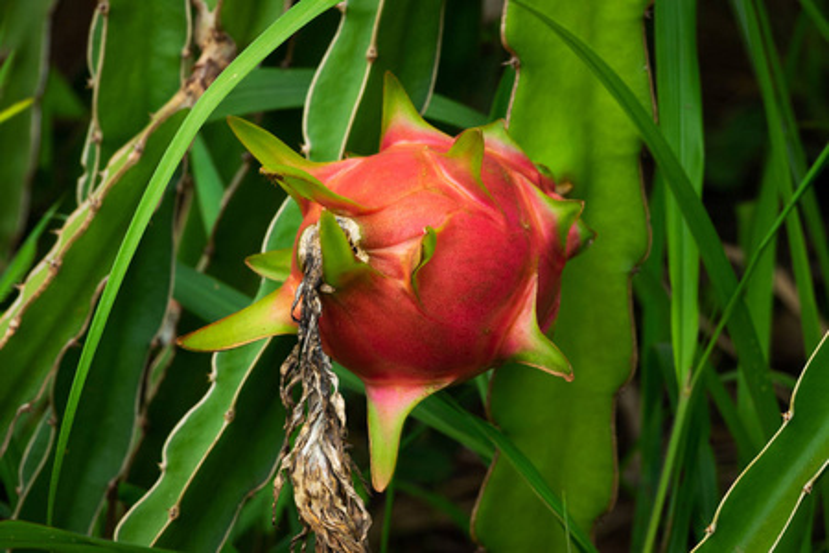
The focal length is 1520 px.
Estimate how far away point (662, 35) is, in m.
0.634
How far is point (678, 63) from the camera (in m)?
0.632
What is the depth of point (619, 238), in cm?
59.3
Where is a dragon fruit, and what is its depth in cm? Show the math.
Position in the image: (419, 260)
Edges: (179, 341), (581, 223)
Size in the image = √((581 − 179)² + (341 − 223)²) = 419 px
True size ≈ 14.0 cm
Distance = focal length × true size ÷ size in the image = 1520 × 14.0 ÷ 419 = 50.8 cm
